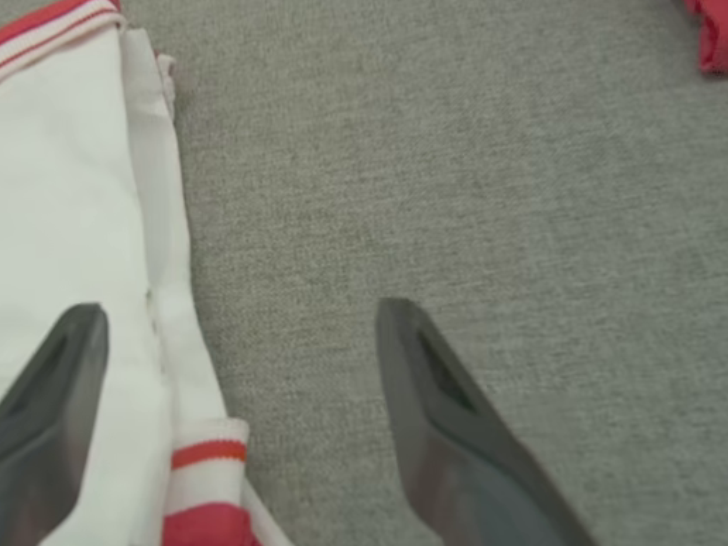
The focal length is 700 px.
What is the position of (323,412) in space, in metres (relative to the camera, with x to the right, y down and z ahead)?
(-0.008, 0.028, 0.142)

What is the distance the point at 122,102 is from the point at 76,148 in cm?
1.6

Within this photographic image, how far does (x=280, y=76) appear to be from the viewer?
0.649 ft

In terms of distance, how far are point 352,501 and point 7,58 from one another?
134mm

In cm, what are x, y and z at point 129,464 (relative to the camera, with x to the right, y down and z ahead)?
(-4.1, 3.4, 11.8)

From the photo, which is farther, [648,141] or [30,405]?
[648,141]

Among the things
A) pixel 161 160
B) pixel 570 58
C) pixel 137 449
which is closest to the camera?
pixel 137 449

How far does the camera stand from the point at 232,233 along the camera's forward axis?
16.7cm

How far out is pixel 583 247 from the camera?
159 millimetres

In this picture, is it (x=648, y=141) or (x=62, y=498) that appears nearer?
(x=62, y=498)

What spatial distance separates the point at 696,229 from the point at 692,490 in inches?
2.19

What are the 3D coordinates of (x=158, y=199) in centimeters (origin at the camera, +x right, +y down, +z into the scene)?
(-4.8, -1.7, 15.9)

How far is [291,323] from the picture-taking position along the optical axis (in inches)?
6.02

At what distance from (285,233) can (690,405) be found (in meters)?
0.087

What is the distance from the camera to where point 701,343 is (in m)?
0.146

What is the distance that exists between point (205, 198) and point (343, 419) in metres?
0.068

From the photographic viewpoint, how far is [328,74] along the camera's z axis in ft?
0.645

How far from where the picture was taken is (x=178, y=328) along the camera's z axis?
0.447ft

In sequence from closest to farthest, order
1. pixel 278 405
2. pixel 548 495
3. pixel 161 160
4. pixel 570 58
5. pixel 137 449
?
pixel 548 495 → pixel 137 449 → pixel 278 405 → pixel 161 160 → pixel 570 58

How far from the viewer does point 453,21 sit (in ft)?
0.674

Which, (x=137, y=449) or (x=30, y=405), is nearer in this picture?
(x=30, y=405)

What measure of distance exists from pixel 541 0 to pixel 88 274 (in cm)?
14.7

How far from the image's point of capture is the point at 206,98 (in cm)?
19.5
